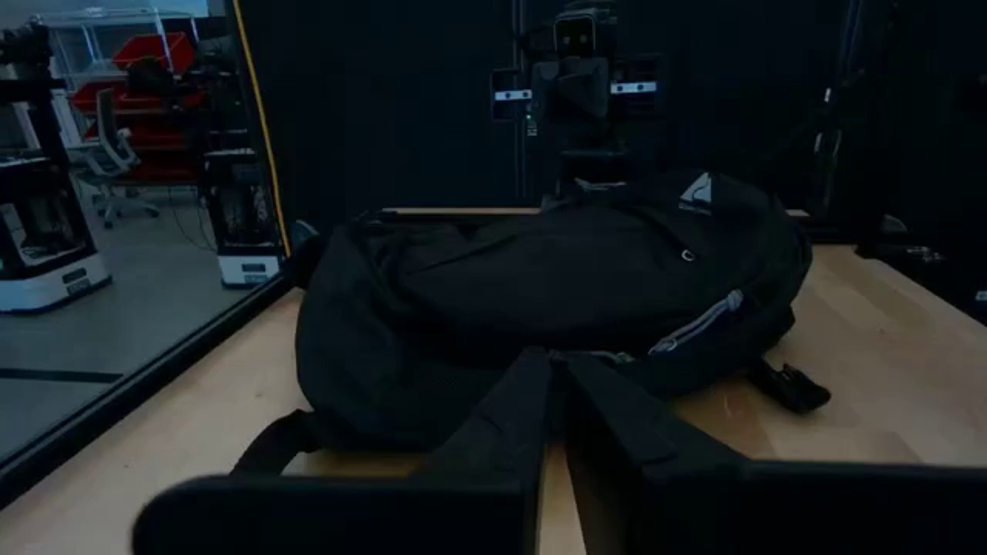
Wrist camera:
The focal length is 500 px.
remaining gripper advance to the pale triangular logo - 30.3 centimetres
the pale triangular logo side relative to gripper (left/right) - right
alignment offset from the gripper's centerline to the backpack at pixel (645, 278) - right: 9.3 centimetres, down: 6.1 centimetres
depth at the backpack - 34.9 centimetres
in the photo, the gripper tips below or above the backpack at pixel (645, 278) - below
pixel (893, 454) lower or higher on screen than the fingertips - lower
